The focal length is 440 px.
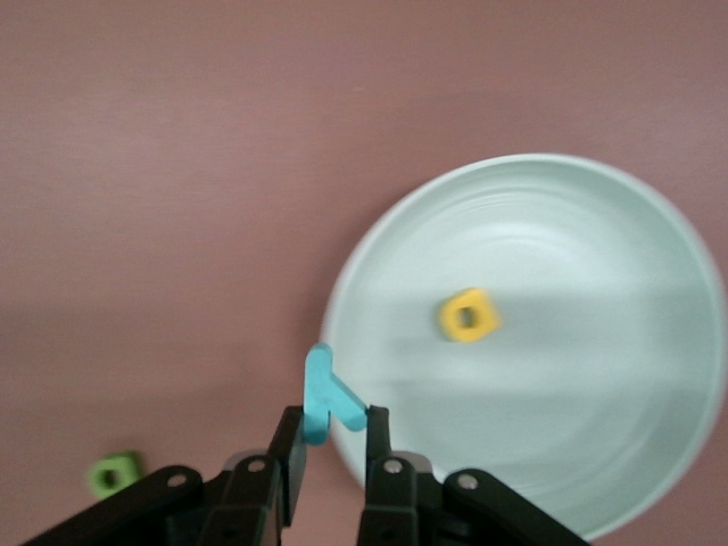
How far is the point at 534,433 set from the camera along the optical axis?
0.240 meters

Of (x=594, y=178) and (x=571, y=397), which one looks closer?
(x=594, y=178)

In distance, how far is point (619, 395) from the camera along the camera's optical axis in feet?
0.780

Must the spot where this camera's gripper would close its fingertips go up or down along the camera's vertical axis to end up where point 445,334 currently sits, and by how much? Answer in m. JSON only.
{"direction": "up", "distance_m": 0.028}

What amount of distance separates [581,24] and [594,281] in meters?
0.132

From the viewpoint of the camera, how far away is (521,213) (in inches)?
8.81

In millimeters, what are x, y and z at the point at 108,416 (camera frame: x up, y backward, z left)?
(-76, -235, 139)

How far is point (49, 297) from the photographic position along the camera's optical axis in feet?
0.747

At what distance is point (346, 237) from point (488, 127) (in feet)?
0.303

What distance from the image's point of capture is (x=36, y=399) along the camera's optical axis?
233 mm

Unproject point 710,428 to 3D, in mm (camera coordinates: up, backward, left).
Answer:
(-86, -245, -193)

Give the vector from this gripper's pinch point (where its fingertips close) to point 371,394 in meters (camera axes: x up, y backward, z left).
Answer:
(-0.002, -0.066, -0.013)

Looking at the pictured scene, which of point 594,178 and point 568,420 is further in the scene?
point 568,420

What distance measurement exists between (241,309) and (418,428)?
11.3 cm

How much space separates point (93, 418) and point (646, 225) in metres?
0.304

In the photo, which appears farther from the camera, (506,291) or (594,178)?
(506,291)

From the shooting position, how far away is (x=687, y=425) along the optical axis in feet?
0.739

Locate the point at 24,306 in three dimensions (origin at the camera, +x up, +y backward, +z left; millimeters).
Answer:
(-17, -228, 179)

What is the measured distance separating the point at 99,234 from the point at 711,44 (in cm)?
33.0

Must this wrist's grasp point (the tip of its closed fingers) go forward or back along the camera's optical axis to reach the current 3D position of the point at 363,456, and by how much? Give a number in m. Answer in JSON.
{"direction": "forward", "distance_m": 0.055}

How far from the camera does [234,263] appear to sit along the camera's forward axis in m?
0.229

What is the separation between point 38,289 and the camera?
0.227 metres

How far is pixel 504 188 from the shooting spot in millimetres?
217

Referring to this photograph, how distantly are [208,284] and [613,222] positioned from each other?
0.688ft

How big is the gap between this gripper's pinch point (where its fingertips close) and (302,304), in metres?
0.085
